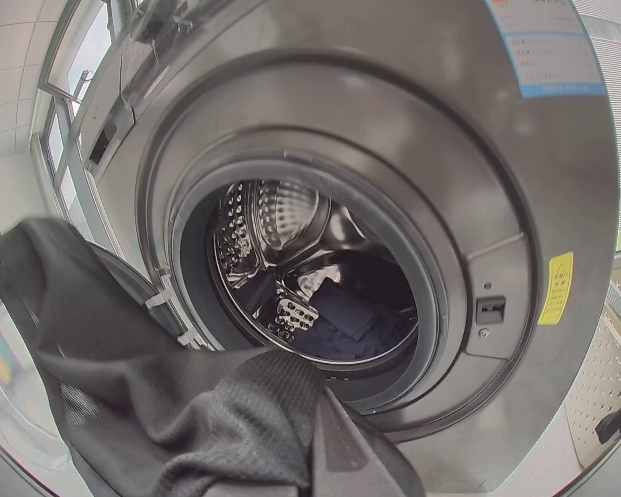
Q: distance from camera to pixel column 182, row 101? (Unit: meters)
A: Roughly 0.167 meters.
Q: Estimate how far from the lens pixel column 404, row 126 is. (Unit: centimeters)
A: 12.3 centimeters.
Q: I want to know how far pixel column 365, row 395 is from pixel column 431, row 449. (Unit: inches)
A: I get 5.2 inches.
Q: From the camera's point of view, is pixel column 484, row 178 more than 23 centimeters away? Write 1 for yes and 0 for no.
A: 0
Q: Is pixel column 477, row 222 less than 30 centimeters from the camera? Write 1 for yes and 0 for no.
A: 1
